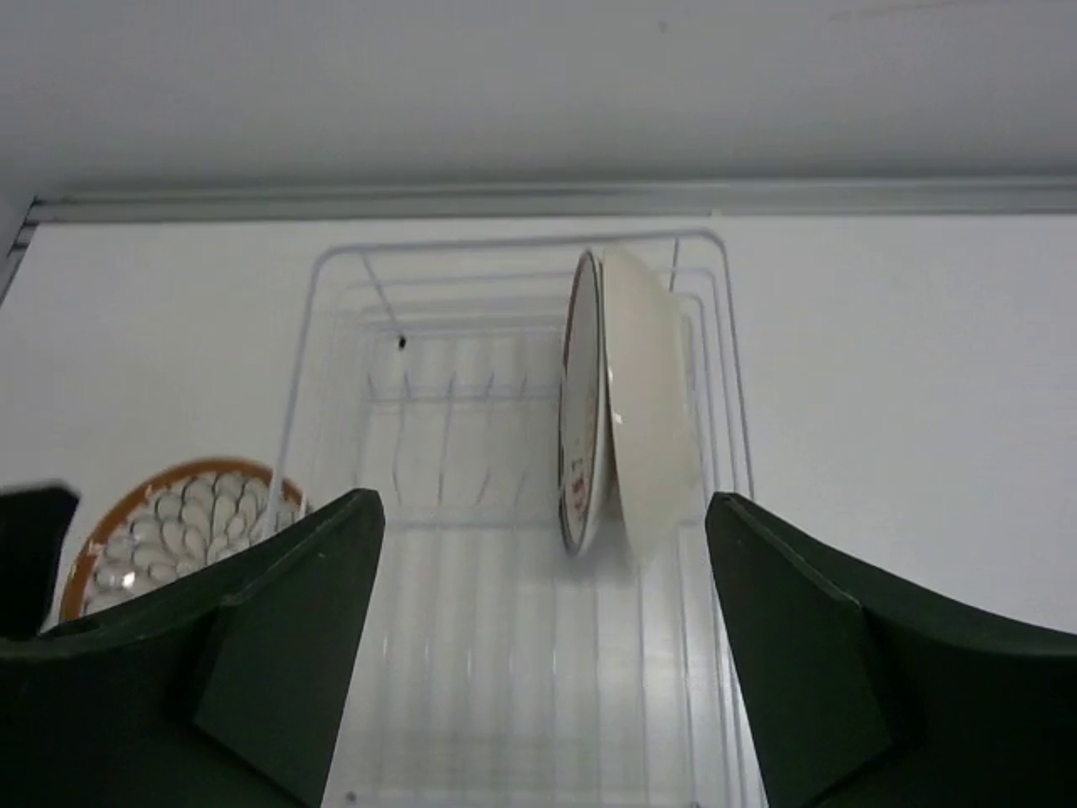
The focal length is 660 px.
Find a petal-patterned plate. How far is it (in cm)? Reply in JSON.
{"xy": [196, 514], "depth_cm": 52.4}
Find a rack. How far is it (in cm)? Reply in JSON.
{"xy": [529, 674], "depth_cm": 47.3}
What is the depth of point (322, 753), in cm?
11.2
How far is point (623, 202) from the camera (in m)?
0.644
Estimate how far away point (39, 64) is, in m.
0.569
